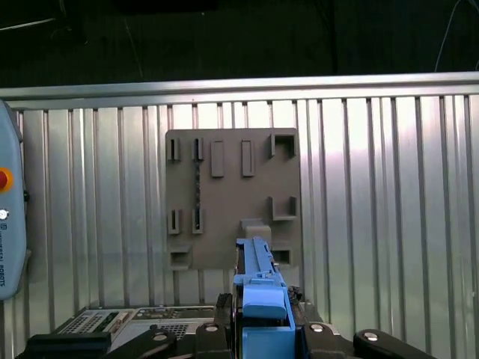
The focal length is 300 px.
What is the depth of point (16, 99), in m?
0.463
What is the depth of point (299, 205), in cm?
45.8
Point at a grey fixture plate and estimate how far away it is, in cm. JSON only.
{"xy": [224, 203], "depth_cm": 45.6}
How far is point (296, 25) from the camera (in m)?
1.289
